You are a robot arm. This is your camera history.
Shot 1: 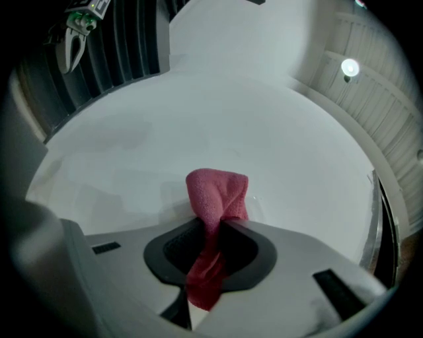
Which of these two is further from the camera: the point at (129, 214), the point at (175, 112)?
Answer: the point at (175, 112)
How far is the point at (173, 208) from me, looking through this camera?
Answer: about 12.1 cm
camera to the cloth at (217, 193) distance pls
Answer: about 10.8 cm
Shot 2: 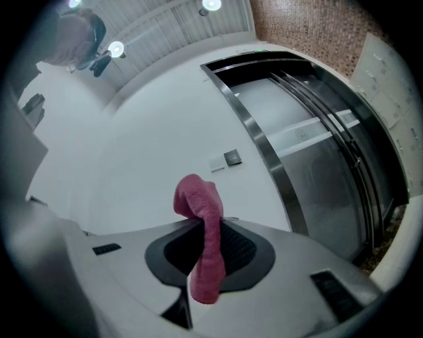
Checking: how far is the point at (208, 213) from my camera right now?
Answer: about 9.5 cm
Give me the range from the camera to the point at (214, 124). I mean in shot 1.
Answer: about 23.6 cm
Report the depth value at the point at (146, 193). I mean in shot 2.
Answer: about 67.1 cm
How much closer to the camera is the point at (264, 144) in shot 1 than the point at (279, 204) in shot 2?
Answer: 21.3 cm
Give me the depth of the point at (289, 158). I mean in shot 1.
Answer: about 19.5 cm
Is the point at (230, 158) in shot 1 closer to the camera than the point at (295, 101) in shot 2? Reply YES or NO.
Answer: YES
